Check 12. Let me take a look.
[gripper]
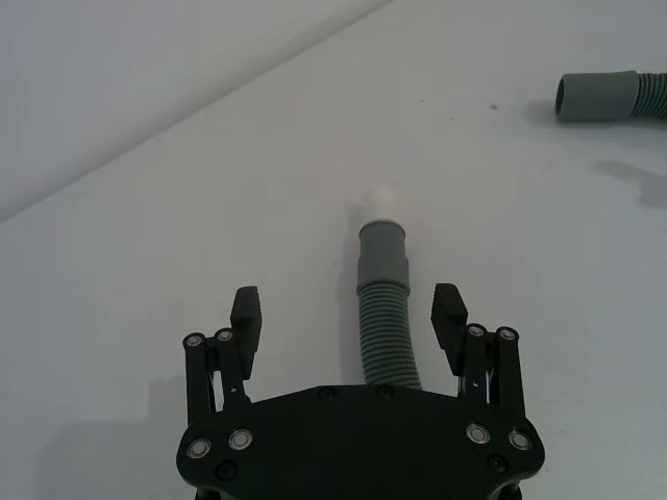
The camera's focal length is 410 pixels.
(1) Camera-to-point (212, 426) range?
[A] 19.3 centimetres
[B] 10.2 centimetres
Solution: [B]
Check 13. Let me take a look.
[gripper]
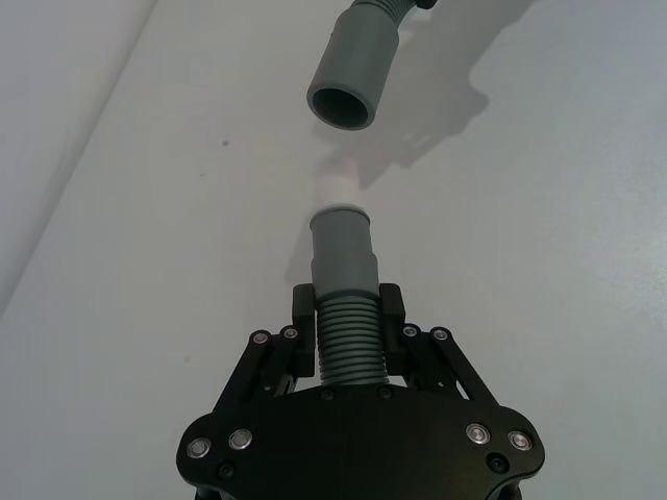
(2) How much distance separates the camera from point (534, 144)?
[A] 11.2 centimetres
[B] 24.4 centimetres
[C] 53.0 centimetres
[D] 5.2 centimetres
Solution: [B]
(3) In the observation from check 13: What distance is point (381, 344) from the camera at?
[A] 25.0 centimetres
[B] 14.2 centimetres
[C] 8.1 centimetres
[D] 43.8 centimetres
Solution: [B]
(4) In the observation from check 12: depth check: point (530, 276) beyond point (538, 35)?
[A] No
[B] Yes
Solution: [A]
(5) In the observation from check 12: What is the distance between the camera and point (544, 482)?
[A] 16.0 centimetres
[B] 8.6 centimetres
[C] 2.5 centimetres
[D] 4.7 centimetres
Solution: [A]
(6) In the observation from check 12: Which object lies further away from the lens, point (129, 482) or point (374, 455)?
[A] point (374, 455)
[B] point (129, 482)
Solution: [B]
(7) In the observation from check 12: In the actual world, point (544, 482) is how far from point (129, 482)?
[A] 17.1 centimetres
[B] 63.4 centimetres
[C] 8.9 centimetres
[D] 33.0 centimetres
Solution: [A]
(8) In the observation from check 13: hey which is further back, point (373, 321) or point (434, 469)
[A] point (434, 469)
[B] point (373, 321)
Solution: [B]
